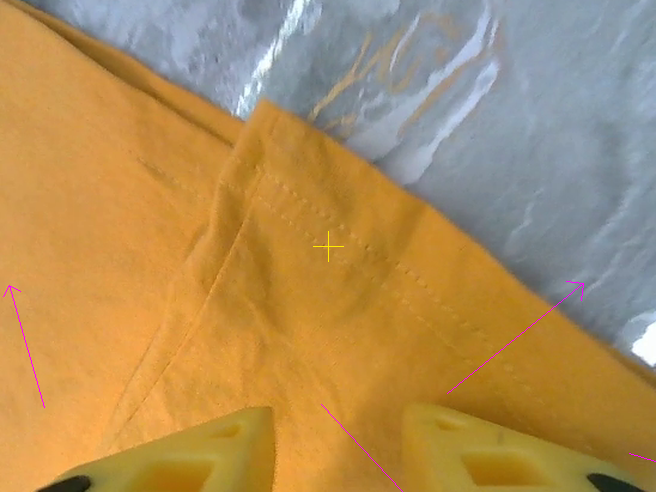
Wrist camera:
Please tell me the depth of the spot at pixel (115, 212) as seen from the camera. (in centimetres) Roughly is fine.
13
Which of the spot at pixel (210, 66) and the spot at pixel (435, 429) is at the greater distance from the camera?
spot at pixel (210, 66)
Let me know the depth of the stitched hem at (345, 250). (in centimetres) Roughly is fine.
11
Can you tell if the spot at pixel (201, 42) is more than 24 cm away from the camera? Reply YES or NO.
NO
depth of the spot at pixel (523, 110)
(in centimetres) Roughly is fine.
10
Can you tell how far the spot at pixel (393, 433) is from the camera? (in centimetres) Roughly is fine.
11
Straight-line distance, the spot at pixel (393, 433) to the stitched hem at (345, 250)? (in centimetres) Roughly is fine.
5
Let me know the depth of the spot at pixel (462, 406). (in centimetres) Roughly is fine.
11
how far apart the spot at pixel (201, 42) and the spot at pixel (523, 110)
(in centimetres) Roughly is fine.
8
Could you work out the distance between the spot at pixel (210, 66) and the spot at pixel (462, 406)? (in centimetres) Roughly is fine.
11
